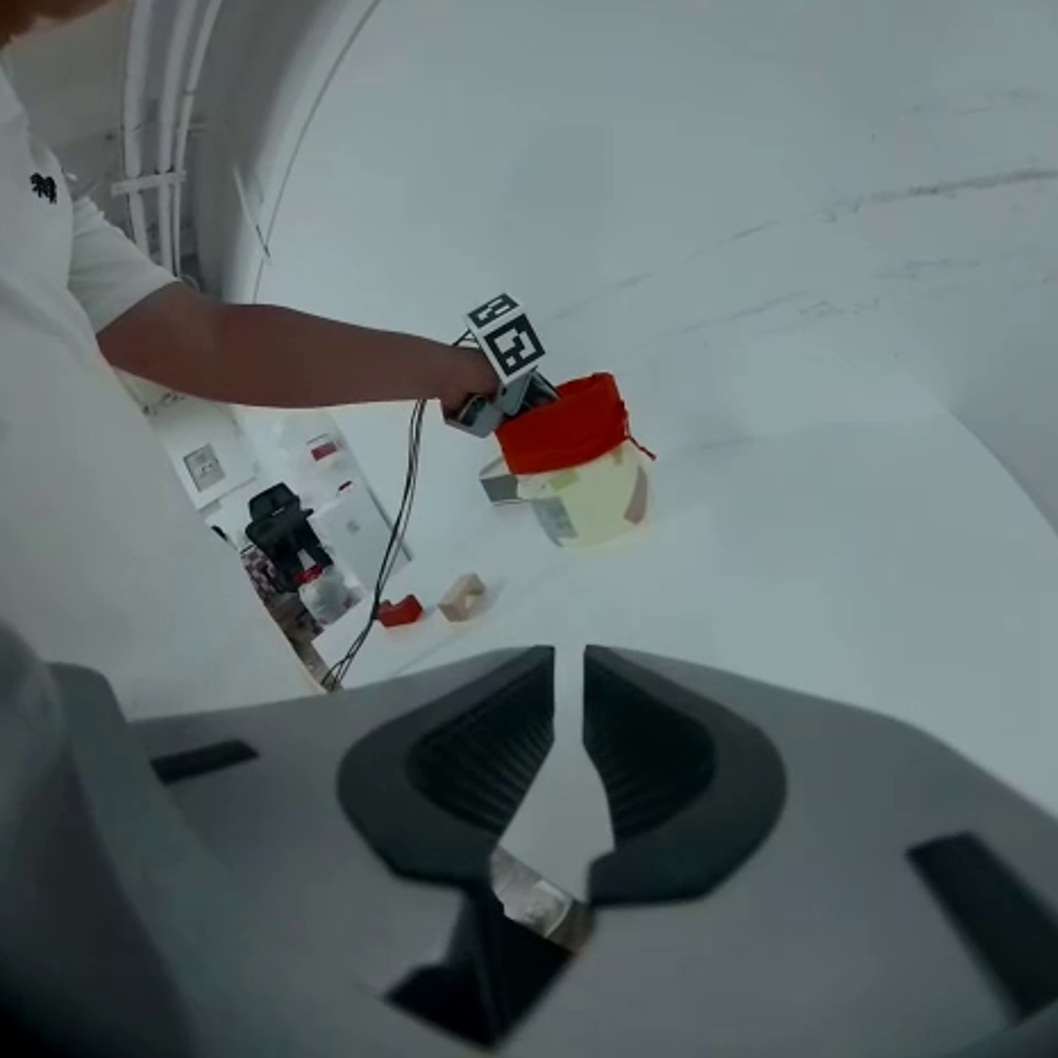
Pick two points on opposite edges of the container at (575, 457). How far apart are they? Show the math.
Actual size ≈ 17.5 cm
Edges: (550, 405), (614, 533)
Size in pixels = sqrt((614 - 550)^2 + (533 - 405)^2) = 143 px
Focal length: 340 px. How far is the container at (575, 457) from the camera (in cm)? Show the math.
Depth = focal length * actual size / size in pixels = 340 * 17.5 / 143 = 41.6 cm
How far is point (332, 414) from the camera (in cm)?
141.1
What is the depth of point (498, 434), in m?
0.440
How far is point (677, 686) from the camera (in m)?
0.076
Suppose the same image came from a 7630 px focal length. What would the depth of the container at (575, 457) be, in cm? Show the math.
Depth = focal length * actual size / size in pixels = 7630 * 17.5 / 143 = 933.7 cm
